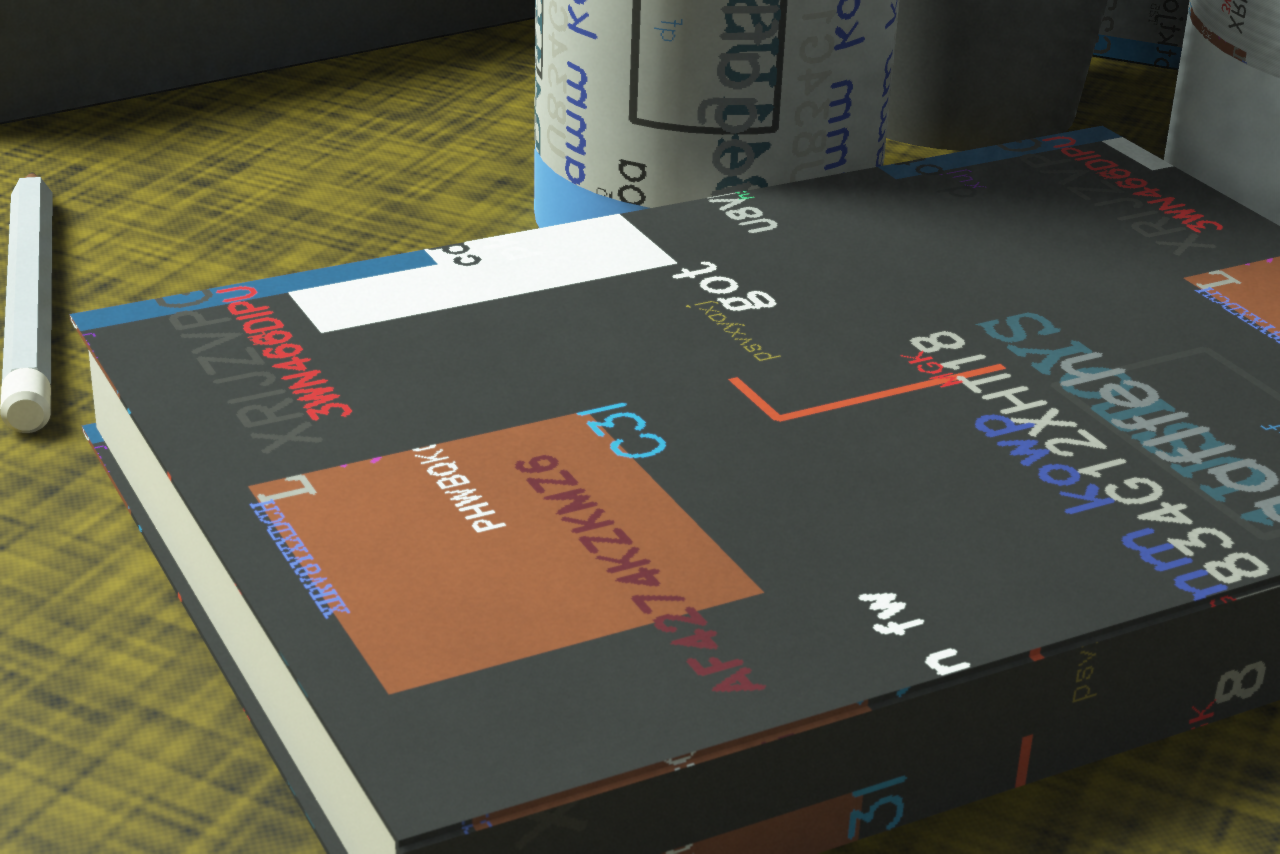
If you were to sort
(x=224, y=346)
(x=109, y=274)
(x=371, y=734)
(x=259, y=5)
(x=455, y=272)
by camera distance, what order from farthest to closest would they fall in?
(x=259, y=5)
(x=109, y=274)
(x=455, y=272)
(x=224, y=346)
(x=371, y=734)

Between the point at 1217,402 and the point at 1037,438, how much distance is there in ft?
0.103

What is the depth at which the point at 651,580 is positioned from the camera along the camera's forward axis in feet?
0.916

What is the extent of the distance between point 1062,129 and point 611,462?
0.203m

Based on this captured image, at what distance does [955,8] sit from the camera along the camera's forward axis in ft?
1.451

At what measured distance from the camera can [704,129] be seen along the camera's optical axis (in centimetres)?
38.5

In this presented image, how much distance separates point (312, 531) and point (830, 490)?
71 mm

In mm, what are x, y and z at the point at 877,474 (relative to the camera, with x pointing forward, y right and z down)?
(304, 33, 7)

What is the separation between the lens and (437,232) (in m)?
0.418

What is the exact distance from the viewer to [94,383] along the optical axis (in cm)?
34.2

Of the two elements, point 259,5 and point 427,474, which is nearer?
point 427,474

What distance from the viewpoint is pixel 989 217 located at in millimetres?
381

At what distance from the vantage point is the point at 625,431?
0.312 metres

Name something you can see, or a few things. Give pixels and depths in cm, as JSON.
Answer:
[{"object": "pencil", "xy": [28, 309], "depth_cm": 36.9}]

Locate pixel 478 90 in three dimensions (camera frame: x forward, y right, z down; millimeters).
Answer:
(482, -36, -74)

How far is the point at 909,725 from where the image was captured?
0.864 feet

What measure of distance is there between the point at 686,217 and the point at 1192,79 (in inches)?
4.29
